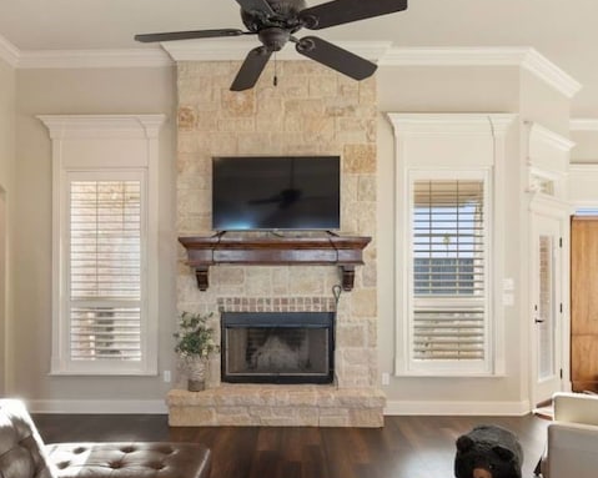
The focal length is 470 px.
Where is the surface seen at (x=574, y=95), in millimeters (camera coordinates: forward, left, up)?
(6029, -3350, 1732)

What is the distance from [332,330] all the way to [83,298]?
2570 mm

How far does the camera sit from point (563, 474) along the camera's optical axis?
2.37m

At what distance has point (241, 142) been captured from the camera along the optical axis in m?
4.70

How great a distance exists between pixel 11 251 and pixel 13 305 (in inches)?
21.8

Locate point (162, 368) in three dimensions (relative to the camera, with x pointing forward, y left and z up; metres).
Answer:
(4.70, 1.39, -1.33)

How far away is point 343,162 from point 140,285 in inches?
94.0

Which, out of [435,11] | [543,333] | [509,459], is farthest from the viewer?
[543,333]

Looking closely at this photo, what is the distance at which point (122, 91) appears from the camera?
16.1ft

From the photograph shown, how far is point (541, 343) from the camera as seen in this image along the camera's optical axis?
5185 millimetres

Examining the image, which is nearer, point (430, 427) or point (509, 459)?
point (509, 459)

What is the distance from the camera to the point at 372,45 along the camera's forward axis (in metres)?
4.74

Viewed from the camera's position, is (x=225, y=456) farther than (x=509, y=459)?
Yes

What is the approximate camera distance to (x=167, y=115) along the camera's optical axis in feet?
16.0

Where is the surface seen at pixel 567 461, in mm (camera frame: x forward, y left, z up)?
(2362, -1349, -1121)

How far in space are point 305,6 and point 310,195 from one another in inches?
89.6

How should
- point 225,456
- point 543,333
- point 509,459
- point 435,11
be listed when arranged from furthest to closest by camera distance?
point 543,333
point 435,11
point 225,456
point 509,459

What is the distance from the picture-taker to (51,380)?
15.3 feet

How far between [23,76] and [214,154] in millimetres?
2211

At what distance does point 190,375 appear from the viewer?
4.39 meters

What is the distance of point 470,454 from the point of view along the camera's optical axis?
2.65 meters

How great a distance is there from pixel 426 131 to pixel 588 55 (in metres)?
1.82

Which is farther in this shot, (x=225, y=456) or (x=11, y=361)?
(x=11, y=361)
